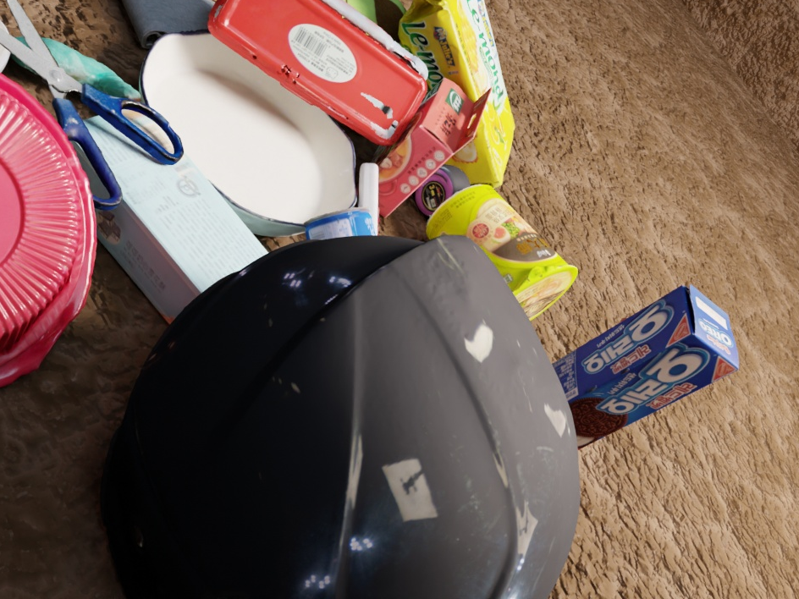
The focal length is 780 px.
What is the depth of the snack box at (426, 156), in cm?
75.4
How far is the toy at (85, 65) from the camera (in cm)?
57.4
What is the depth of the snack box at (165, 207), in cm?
54.5
